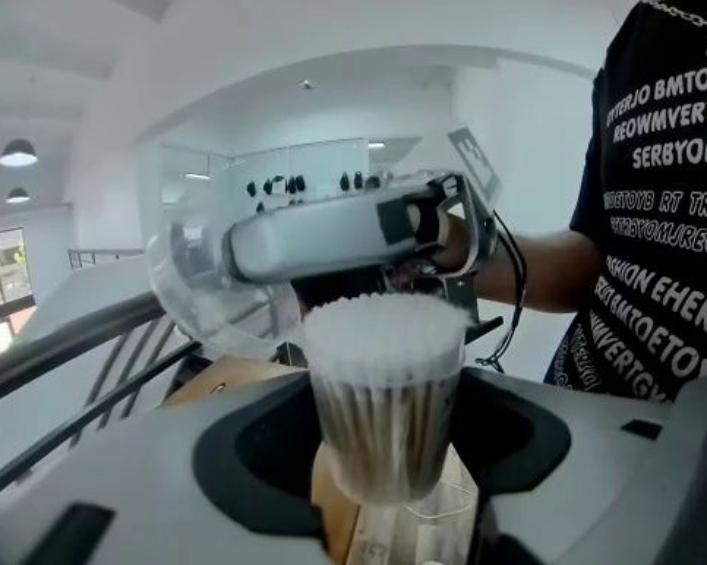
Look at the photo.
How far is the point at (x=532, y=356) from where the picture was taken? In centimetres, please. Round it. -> 94
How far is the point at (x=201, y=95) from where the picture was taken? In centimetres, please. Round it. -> 117
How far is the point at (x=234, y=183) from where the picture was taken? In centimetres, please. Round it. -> 349
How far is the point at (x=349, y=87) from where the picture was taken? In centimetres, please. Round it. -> 253
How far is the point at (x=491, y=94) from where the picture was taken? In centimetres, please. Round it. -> 94
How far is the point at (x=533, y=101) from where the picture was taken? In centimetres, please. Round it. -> 69
